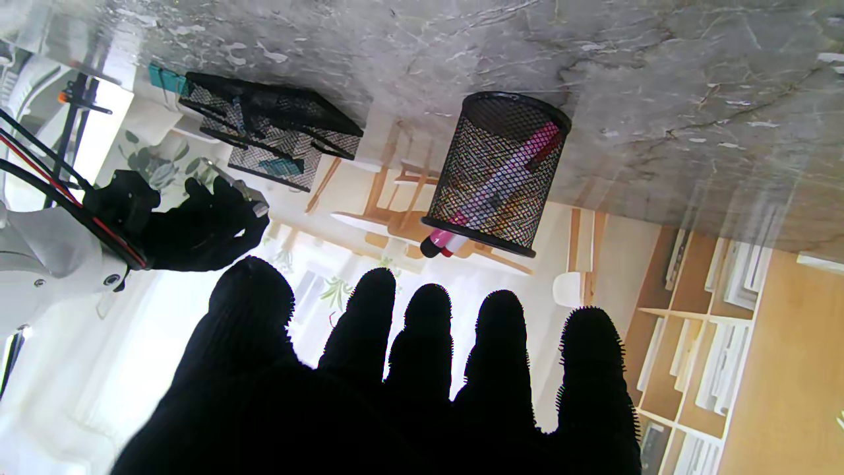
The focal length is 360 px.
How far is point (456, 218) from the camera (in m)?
0.252
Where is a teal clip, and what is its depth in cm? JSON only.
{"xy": [164, 78], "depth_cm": 47.6}
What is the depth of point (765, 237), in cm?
36.4
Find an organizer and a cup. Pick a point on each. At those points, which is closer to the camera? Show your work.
Organizer: pixel (270, 129), depth ~ 42.6 cm
Cup: pixel (495, 173), depth ~ 25.3 cm
Depths: 25.3 < 42.6
Closer to the camera: cup
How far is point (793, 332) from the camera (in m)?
0.372
